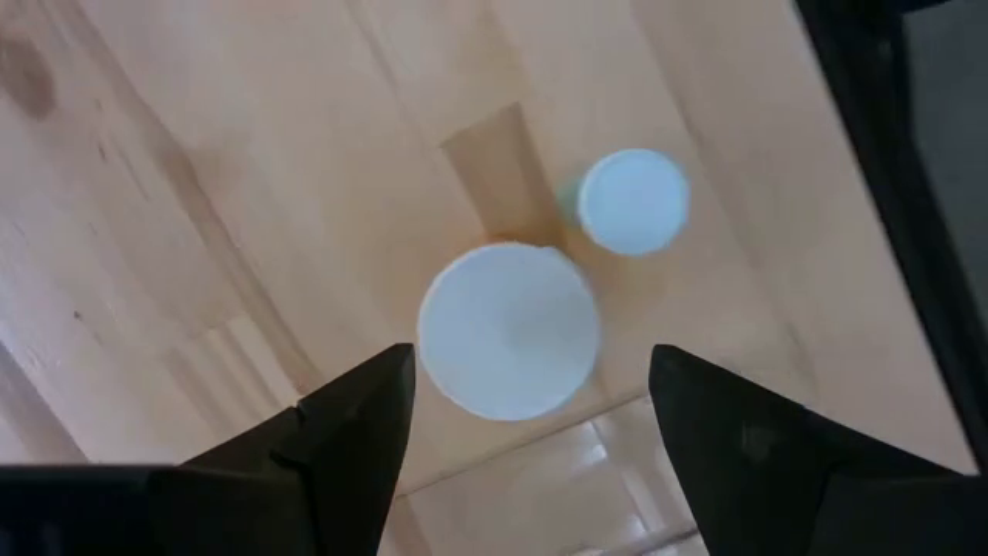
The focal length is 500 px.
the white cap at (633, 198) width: 2.7 centimetres
